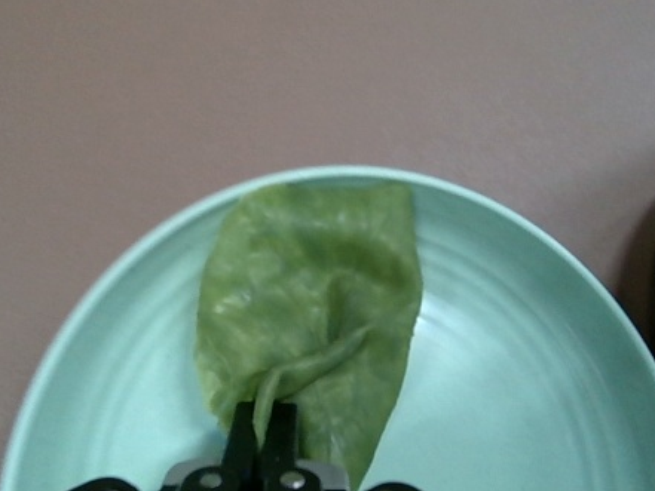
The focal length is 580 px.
(1) Camera-to-pixel (412,278) range?
1: 4.0cm
2: 8.5cm
3: 18.0cm
Solution: 3
(2) Pixel (46,373) — depth?
1: 4.3cm
2: 15.7cm
3: 29.8cm
4: 8.2cm
Solution: 2
(3) Judging by depth only, is pixel (339,227) nearer to the viewer than pixel (413,156)?
1: Yes
2: No
Solution: 1
